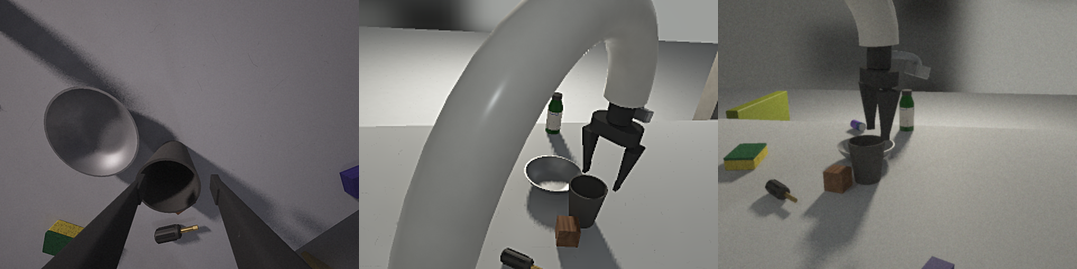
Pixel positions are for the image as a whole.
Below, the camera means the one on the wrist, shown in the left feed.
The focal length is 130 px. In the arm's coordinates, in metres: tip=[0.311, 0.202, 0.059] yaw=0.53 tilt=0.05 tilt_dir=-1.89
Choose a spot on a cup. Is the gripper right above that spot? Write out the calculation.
Cup: pixel (171, 179)
Where the gripper would land: (180, 145)
Offset right in the picture ≈ -0.013 m
Offset up in the picture ≈ -0.047 m
Picture right, in the arm's axes = (cos(yaw), sin(yaw)) = (cos(0.53), sin(0.53)) = (0.863, 0.506)
Picture up, in the arm's axes = (-sin(yaw), cos(yaw)) = (-0.506, 0.863)
Move = offset right * picture right + offset up * picture up = -0.013 * (0.863, 0.506) + (-0.047) * (-0.506, 0.863) = (0.013, -0.047) m
New position = tip + move = (0.311, 0.202) + (0.013, -0.047) = (0.324, 0.155) m
Distance to move = sqrt(0.013^2 + (-0.047)^2) = 0.049 m
Lined up (within 0.02 m)? 0.049 >= 0.02, so no
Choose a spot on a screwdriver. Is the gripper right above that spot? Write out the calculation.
Screwdriver: pixel (172, 233)
Where the gripper would land: (180, 145)
Offset right in the picture ≈ -0.014 m
Offset up in the picture ≈ -0.181 m
Picture right, in the arm's axes = (cos(yaw), sin(yaw)) = (cos(0.53), sin(0.53)) = (0.863, 0.506)
Picture up, in the arm's axes = (-sin(yaw), cos(yaw)) = (-0.506, 0.863)
Move = offset right * picture right + offset up * picture up = -0.014 * (0.863, 0.506) + (-0.181) * (-0.506, 0.863) = (0.080, -0.163) m
New position = tip + move = (0.311, 0.202) + (0.080, -0.163) = (0.391, 0.039) m
Distance to move = sqrt(0.080^2 + (-0.163)^2) = 0.182 m
Lined up (within 0.02 m)? 0.182 >= 0.02, so no
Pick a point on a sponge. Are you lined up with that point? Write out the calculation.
Sponge: pixel (59, 236)
Where the gripper would land: (180, 145)
Offset right in the picture ≈ -0.238 m
Offset up in the picture ≈ -0.191 m
Picture right, in the arm's axes = (cos(yaw), sin(yaw)) = (cos(0.53), sin(0.53)) = (0.863, 0.506)
Picture up, in the arm's axes = (-sin(yaw), cos(yaw)) = (-0.506, 0.863)
Move = offset right * picture right + offset up * picture up = -0.238 * (0.863, 0.506) + (-0.191) * (-0.506, 0.863) = (-0.109, -0.285) m
New position = tip + move = (0.311, 0.202) + (-0.109, -0.285) = (0.202, -0.083) m
Distance to move = sqrt((-0.109)^2 + (-0.285)^2) = 0.305 m
Lined up (within 0.02 m)? 0.305 >= 0.02, so no
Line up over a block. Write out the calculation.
Block: pixel (351, 181)
Where the gripper would land: (180, 145)
Offset right in the picture ≈ 0.284 m
Offset up in the picture ≈ -0.055 m
Picture right, in the arm's axes = (cos(yaw), sin(yaw)) = (cos(0.53), sin(0.53)) = (0.863, 0.506)
Picture up, in the arm's axes = (-sin(yaw), cos(yaw)) = (-0.506, 0.863)
Move = offset right * picture right + offset up * picture up = 0.284 * (0.863, 0.506) + (-0.055) * (-0.506, 0.863) = (0.273, 0.096) m
New position = tip + move = (0.311, 0.202) + (0.273, 0.096) = (0.584, 0.298) m
Distance to move = sqrt(0.273^2 + 0.096^2) = 0.289 m
Already lined up (within 0.02 m)? 0.289 >= 0.02, so no
